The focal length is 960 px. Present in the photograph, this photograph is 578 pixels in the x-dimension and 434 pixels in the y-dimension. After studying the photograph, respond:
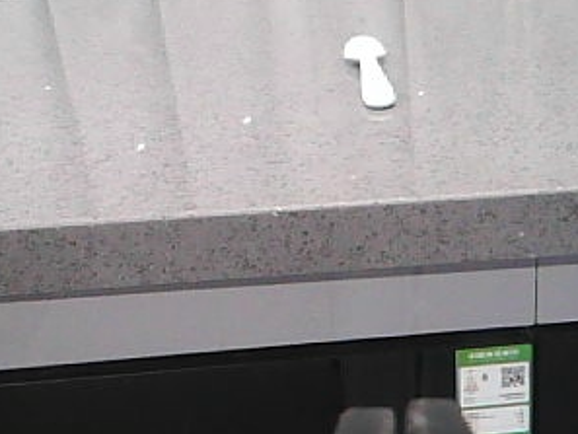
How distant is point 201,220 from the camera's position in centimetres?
50.4

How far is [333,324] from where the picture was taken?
539 mm

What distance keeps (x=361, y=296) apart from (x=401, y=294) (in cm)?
2.3

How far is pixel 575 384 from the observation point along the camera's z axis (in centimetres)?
55.6

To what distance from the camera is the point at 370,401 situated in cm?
56.2

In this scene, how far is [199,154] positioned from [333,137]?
82 millimetres

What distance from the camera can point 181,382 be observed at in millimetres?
554

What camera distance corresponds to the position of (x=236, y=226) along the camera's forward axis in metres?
0.51

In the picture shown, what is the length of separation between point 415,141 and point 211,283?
15.4cm

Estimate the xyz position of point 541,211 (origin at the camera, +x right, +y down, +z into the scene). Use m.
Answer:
(0.133, -0.003, 0.498)

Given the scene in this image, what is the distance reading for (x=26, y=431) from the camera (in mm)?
565

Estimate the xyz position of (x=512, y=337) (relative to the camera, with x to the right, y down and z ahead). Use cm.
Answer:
(12.8, 6.9, 54.3)

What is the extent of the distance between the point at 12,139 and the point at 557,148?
34.3 centimetres

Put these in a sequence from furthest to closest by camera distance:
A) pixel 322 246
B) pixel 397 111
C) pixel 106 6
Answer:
pixel 106 6 > pixel 397 111 > pixel 322 246

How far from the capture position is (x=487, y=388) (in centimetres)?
55.8

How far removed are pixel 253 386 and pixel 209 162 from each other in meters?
0.13

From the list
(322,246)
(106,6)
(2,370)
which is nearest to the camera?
(322,246)

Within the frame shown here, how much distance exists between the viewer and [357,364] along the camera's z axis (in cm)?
55.1

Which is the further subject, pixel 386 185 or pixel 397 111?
pixel 397 111

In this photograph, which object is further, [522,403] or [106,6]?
[106,6]

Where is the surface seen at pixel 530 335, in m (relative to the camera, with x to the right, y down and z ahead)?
(0.138, 0.068, 0.543)

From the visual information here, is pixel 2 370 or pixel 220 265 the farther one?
pixel 2 370

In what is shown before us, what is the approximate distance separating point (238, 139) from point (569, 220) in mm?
216
